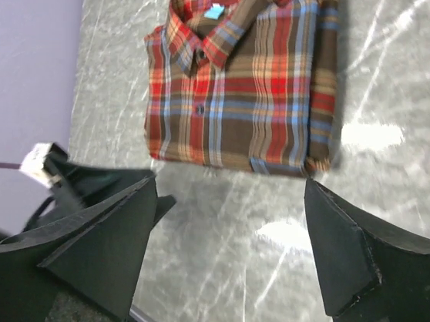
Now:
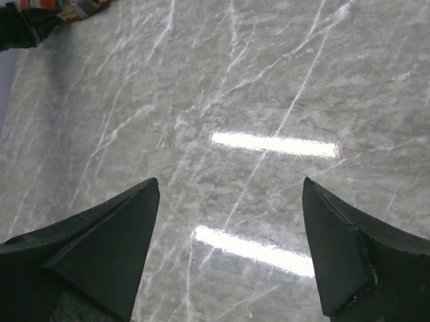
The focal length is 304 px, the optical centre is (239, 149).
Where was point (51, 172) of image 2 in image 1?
hidden
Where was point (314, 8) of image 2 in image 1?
[367, 19]
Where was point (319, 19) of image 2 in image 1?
[375, 31]
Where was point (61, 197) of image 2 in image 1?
hidden
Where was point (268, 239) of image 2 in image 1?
hidden
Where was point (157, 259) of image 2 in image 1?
[212, 292]
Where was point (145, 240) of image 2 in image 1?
on the gripper
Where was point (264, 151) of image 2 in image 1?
hidden
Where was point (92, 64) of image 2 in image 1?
[137, 89]
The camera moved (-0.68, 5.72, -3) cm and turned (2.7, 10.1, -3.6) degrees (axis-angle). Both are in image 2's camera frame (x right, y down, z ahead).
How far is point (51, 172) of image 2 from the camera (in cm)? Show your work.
Match in image 1: hidden, so can't triangulate
Depth ≈ 57.3 cm
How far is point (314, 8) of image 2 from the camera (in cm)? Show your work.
Match in image 1: (367, 19)
Lens distortion: small
Corrected for the turn = (367, 19) rotated by (-2.7, -10.1, 3.6) degrees = (313, 48)
Disparity in y = 48 - 8 = 40 px
Pixels from centre = 48 - 149 = -101 px
Depth = (focal length · move down - pixels from centre · move ahead) / disparity = (304 · 5.72 - (-101) · (-3)) / 40 = (1738.88 - 303) / 40 = 1435.88 / 40 = 35.9 cm
